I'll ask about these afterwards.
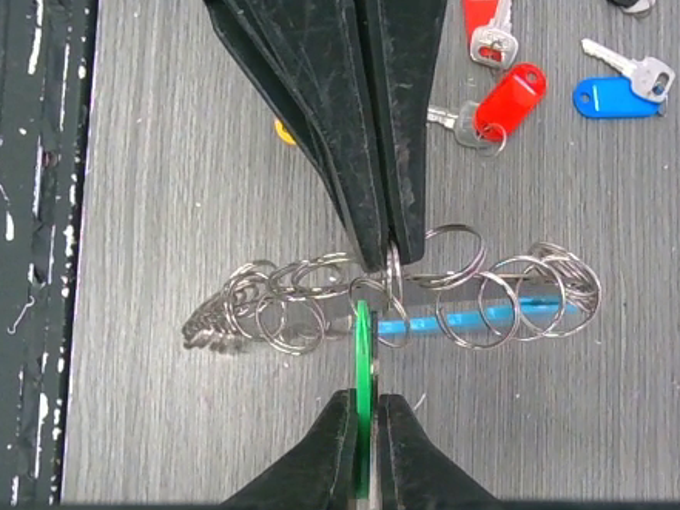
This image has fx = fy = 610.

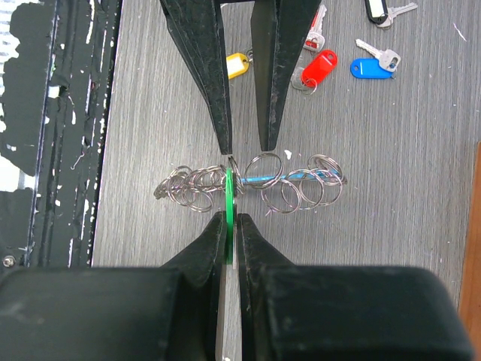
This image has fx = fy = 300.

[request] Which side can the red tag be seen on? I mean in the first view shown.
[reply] right
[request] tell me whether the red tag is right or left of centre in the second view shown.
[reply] right
